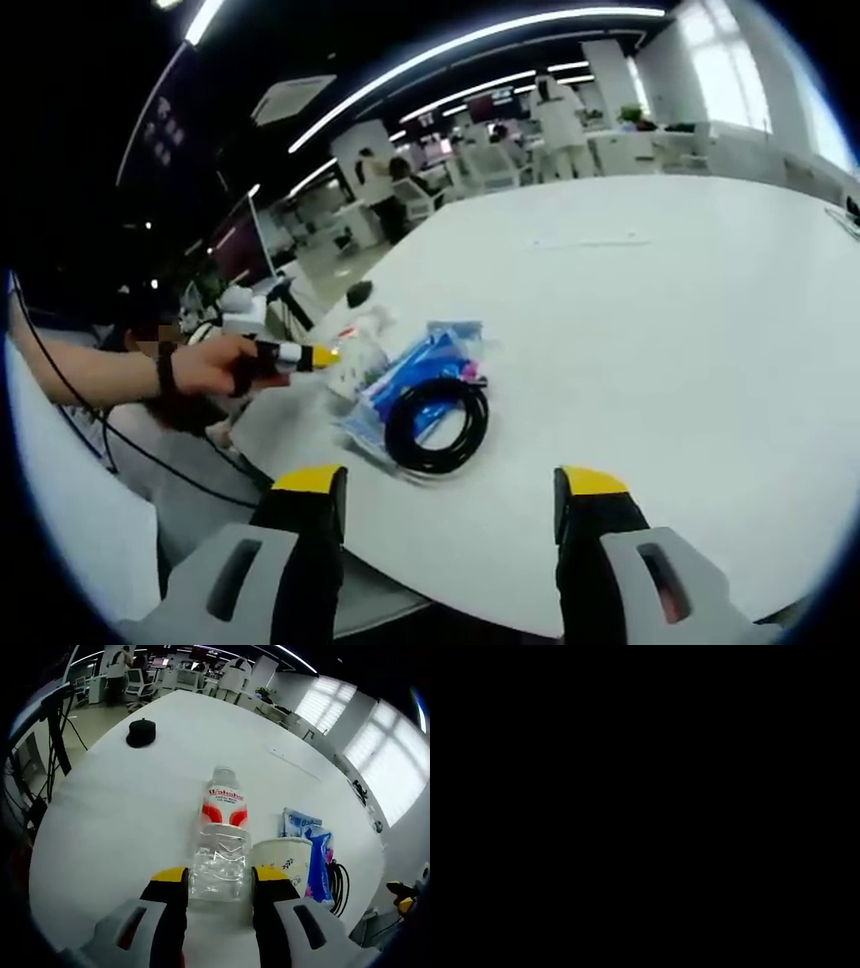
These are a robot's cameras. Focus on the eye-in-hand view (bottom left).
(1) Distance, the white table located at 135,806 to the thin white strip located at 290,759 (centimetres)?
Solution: 50.2 centimetres
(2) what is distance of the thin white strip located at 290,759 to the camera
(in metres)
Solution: 0.455 metres
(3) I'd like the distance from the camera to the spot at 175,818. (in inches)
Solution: 6.8 inches
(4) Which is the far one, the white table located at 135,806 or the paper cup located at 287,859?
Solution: the white table
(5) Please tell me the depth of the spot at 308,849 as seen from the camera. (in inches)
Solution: 4.8 inches
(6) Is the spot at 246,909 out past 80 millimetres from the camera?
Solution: yes
